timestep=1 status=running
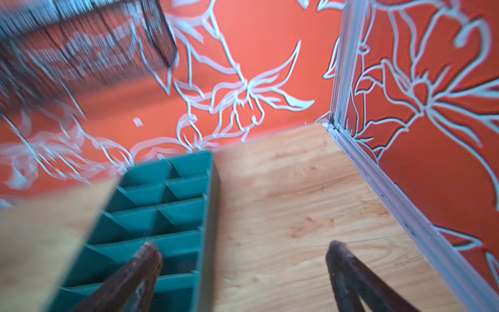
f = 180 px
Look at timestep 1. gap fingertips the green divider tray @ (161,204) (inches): 14.3
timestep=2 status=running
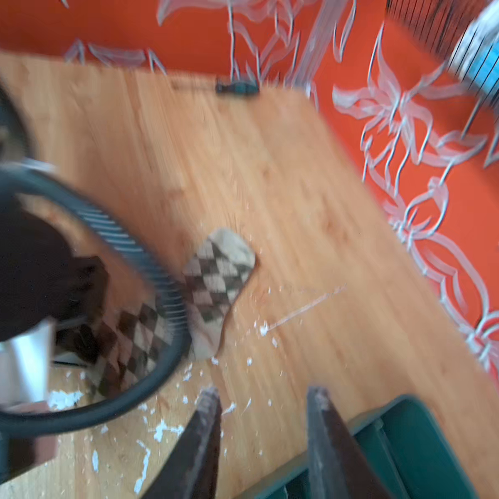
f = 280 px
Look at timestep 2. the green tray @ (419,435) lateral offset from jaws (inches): 7.0 right
